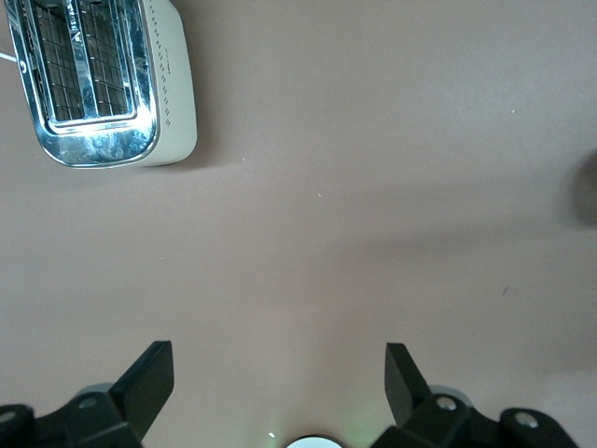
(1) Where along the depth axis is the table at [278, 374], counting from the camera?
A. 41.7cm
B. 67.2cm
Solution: B
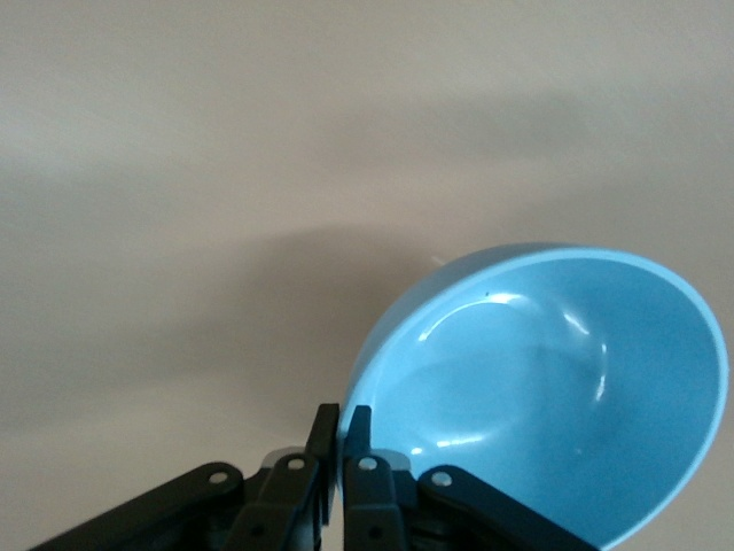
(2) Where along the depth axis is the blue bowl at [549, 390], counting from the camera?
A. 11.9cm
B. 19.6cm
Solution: B
